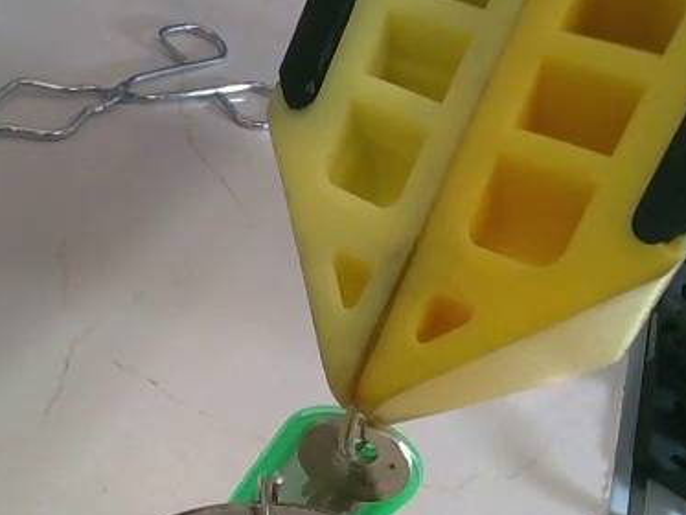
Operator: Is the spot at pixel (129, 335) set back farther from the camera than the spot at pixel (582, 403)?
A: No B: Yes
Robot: A: No
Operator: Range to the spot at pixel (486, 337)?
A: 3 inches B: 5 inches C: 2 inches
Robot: A: 3 inches
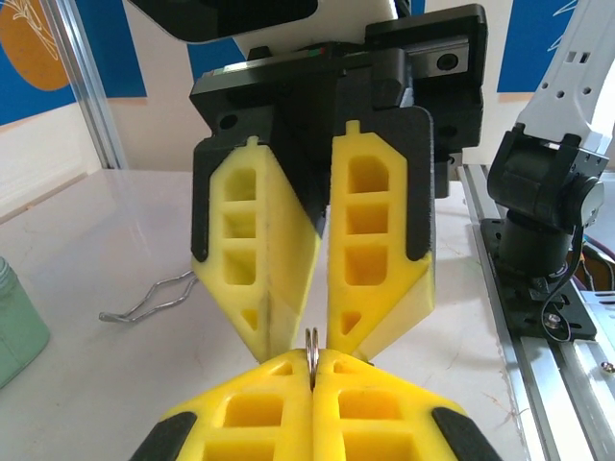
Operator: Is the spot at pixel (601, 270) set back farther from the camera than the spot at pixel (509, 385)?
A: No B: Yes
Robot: B: Yes
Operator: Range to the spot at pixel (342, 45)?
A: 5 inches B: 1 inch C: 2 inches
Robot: A: 5 inches
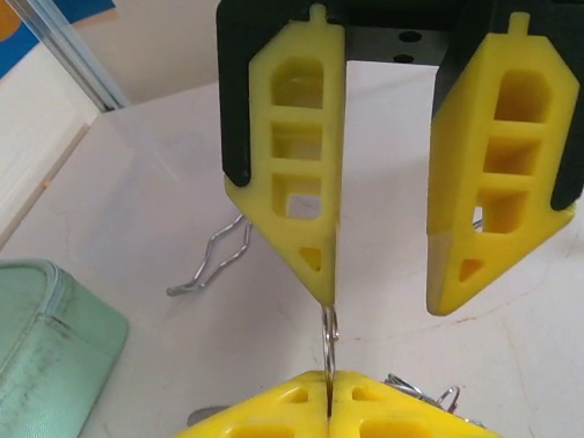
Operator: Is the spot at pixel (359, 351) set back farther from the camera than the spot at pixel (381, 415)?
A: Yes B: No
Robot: A: Yes
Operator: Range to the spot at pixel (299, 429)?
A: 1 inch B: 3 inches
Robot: B: 3 inches
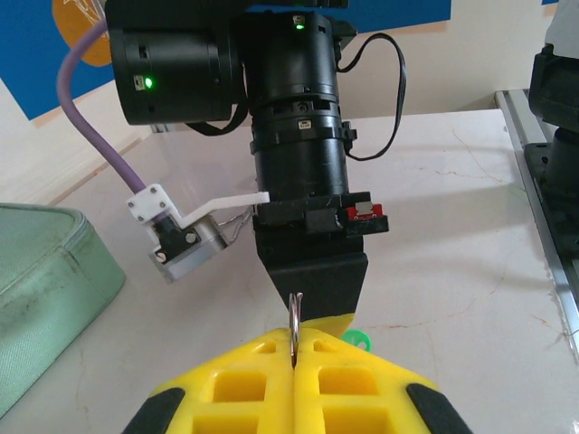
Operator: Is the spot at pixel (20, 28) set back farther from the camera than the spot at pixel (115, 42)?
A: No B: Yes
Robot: B: Yes
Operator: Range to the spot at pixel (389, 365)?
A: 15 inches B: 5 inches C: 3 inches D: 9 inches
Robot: C: 3 inches
